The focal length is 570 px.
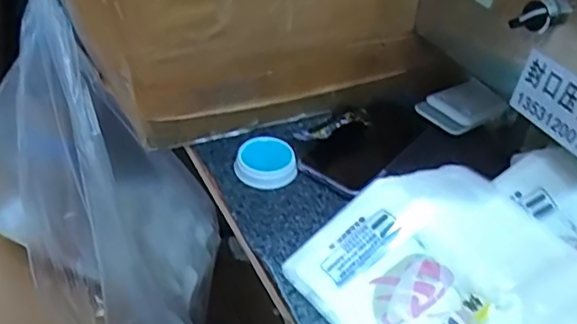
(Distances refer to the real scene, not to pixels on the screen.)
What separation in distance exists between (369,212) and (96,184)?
1.041 feet

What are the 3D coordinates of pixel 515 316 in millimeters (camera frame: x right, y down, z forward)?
(174, 118, 434)

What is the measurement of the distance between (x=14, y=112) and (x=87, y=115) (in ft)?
0.38

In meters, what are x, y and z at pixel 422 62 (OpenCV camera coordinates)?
(0.150, -0.112, 0.635)

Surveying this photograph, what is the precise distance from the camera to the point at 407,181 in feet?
1.68

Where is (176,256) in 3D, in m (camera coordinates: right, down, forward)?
(-0.169, 0.142, 0.852)

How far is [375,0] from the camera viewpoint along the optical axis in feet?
1.83

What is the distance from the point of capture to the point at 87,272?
0.82 meters

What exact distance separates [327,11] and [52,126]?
0.40 metres

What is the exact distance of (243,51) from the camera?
54.5cm

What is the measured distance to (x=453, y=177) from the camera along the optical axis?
1.724 feet

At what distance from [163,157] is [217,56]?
0.29 metres

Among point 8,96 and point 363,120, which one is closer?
point 363,120

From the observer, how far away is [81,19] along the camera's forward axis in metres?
0.59

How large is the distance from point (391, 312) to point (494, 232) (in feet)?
0.39

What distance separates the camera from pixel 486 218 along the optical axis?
49.7cm

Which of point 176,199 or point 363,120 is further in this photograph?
point 176,199

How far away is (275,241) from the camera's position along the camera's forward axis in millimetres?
506

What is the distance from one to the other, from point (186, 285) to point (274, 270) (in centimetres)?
41.6

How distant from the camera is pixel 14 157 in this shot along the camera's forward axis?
0.74 m

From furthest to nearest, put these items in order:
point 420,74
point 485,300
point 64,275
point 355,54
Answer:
point 64,275, point 420,74, point 355,54, point 485,300

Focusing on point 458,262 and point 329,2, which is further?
point 329,2

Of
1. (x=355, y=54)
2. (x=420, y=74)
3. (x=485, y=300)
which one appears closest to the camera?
(x=485, y=300)
